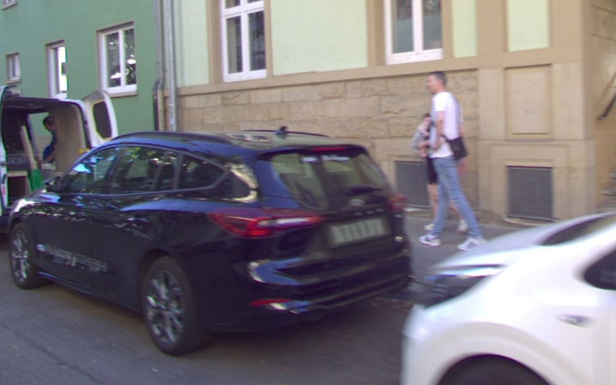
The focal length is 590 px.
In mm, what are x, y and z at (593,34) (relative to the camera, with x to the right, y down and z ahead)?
(3150, -1674, 6093)

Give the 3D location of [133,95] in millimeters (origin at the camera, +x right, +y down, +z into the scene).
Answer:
(-3793, -2102, 13375)

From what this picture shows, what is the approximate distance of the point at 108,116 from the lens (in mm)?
8427

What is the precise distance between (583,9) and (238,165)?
14.0ft

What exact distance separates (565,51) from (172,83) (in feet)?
25.7

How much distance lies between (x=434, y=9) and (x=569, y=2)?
246cm

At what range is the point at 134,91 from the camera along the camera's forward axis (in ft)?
43.6

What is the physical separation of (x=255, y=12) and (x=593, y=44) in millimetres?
6167

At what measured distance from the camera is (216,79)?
36.6 ft

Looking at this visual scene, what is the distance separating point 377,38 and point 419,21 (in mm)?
657

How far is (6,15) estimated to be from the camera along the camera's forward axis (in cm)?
1874

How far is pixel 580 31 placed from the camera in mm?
5898

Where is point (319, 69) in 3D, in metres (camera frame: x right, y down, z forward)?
(0.18, -1.84, 9.05)

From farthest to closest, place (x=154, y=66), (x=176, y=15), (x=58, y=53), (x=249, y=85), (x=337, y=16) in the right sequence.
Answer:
1. (x=58, y=53)
2. (x=154, y=66)
3. (x=176, y=15)
4. (x=249, y=85)
5. (x=337, y=16)

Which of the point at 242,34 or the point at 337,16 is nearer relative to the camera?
the point at 337,16

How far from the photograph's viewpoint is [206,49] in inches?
440

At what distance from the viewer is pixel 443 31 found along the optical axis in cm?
727

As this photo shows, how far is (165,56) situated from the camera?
12.3m

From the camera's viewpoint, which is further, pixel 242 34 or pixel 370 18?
pixel 242 34

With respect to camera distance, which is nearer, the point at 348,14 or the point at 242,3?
the point at 348,14

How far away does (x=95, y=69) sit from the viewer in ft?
48.3

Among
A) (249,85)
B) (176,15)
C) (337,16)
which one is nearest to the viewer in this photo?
(337,16)

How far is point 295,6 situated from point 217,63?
240cm
